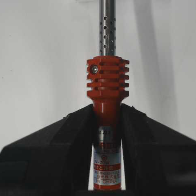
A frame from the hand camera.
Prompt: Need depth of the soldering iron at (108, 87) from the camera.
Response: The depth is 14.4 cm.

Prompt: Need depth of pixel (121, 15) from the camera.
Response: The depth is 19.5 cm.

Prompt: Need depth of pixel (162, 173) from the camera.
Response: The depth is 6.9 cm.

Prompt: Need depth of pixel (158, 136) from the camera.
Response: The depth is 9.1 cm.

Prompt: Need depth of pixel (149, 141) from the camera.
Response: The depth is 8.7 cm.

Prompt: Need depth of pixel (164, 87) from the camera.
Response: The depth is 21.0 cm.

